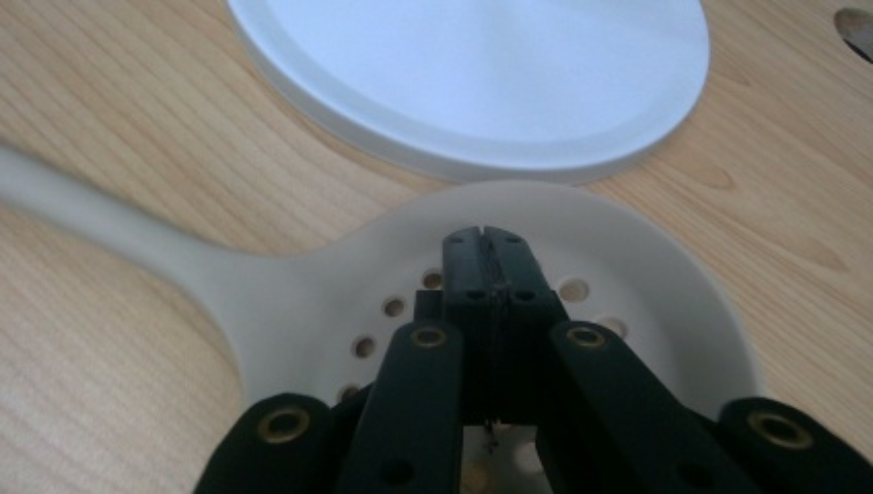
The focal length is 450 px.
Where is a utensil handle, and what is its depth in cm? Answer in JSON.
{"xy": [38, 190], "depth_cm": 12.5}
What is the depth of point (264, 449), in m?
0.05
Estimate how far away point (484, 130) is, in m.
0.15
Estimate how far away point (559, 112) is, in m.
0.17
